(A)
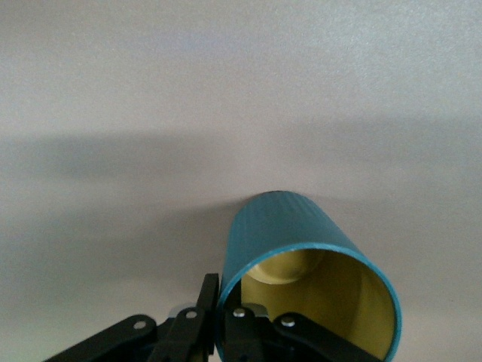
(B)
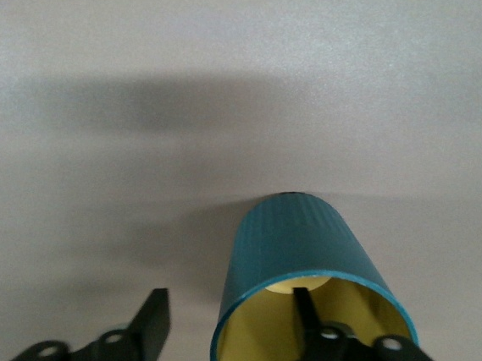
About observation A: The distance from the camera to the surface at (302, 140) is 7.8 inches.
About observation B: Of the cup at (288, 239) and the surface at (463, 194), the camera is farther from the surface at (463, 194).
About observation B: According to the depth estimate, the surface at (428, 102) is 7.4 inches from the camera.
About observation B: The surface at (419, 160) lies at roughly 7.8 inches from the camera.
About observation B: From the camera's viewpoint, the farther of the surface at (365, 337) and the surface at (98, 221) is the surface at (98, 221).
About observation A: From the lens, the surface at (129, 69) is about 7.4 inches away.
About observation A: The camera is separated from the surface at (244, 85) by 7.4 inches.
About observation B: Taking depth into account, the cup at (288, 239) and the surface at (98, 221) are 5.6 inches apart.
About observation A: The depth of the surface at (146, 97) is 7.6 inches.
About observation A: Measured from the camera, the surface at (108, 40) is 7.2 inches away.
